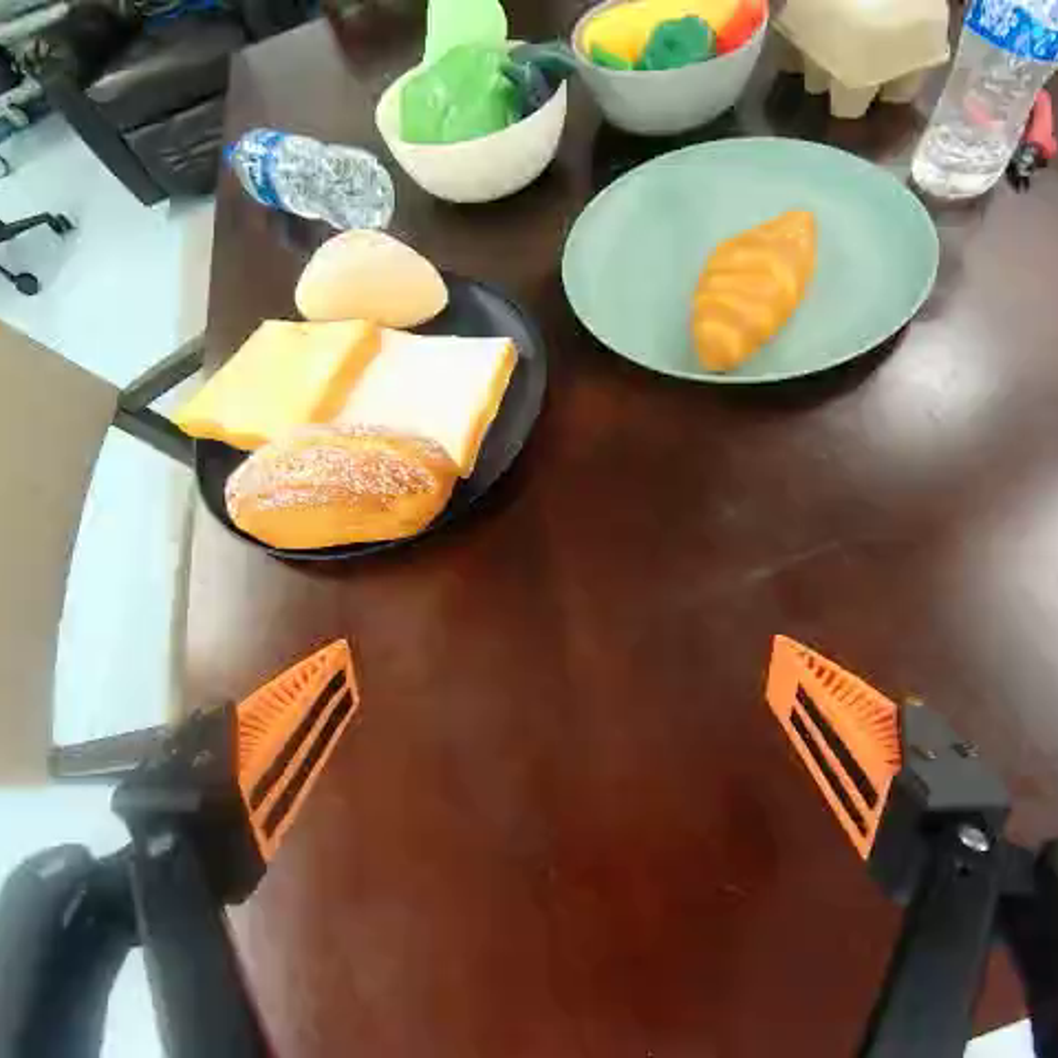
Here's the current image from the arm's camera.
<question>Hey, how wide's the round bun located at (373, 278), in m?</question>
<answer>Around 0.067 m, I'd say.</answer>
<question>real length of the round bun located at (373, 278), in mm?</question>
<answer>Looks like 99 mm.</answer>
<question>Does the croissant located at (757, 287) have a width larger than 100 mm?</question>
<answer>no</answer>
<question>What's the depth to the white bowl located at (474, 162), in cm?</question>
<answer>That's 42.2 cm.</answer>
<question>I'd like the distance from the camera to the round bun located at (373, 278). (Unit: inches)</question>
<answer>That's 14.7 in.</answer>
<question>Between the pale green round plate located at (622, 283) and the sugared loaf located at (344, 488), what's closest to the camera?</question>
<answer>I'd say the sugared loaf.</answer>
